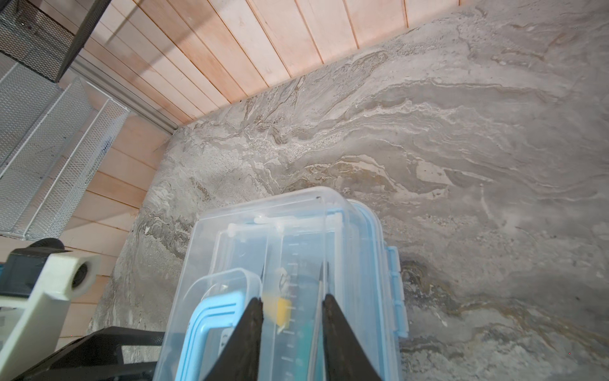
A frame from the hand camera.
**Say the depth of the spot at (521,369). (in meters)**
Roughly 0.139 meters.

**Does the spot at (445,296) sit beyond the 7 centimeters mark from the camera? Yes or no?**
Yes

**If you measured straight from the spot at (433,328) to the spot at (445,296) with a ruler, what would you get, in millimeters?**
About 26 millimeters, straight-line.

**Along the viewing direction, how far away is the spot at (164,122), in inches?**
Roughly 27.7 inches from the viewpoint.

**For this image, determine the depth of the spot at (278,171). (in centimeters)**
Roughly 34.1 centimeters.

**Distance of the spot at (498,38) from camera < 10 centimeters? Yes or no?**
No

